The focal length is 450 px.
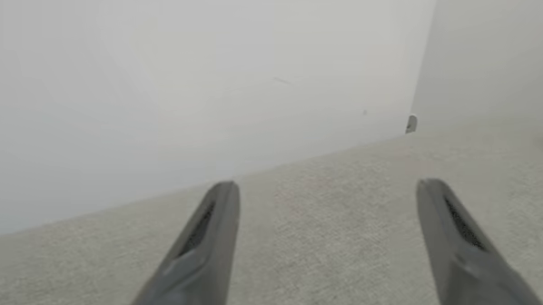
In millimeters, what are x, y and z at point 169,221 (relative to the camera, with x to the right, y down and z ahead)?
(-58, 40, 274)

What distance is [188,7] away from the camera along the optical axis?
41.8cm

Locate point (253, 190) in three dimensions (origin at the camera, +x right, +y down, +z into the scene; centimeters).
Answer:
(-1.0, 2.5, 30.1)

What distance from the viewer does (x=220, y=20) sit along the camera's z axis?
0.442 metres

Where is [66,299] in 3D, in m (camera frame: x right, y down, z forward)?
(-0.094, 0.068, 0.223)

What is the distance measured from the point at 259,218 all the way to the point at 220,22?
242 millimetres

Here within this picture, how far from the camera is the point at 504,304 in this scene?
66mm

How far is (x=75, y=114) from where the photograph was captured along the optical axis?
1.333 feet

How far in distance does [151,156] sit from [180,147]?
0.100ft

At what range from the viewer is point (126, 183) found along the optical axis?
18.18 inches

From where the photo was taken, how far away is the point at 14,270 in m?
0.241

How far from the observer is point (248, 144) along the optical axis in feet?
1.738

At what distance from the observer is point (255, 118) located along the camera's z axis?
1.706 ft

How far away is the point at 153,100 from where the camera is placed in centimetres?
44.1
